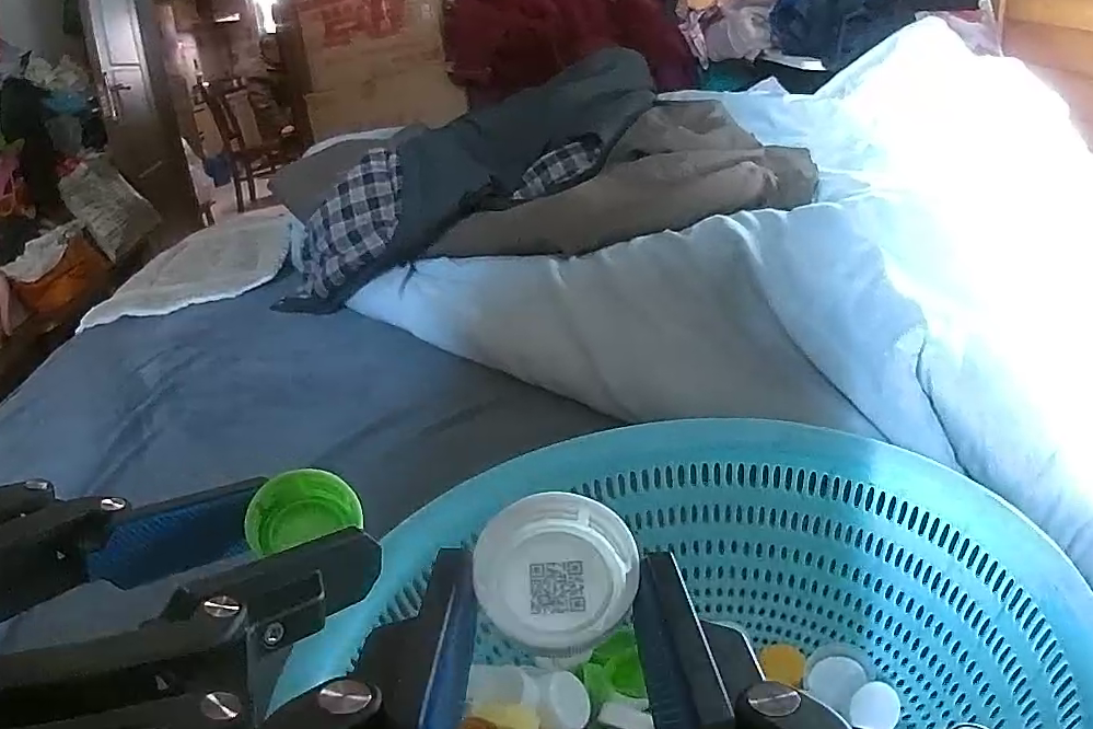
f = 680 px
> How much jaw opening does the white plastic bottle cap at pixel x=553, y=565 require (metres)? Round it. Answer in a sentence.
That'd be about 0.03 metres.
> Which sits closer to the camera, the white plastic bottle cap at pixel x=553, y=565 or the light blue basket at pixel x=802, y=535, in this frame? Answer in a sentence.
The closer one is the white plastic bottle cap.
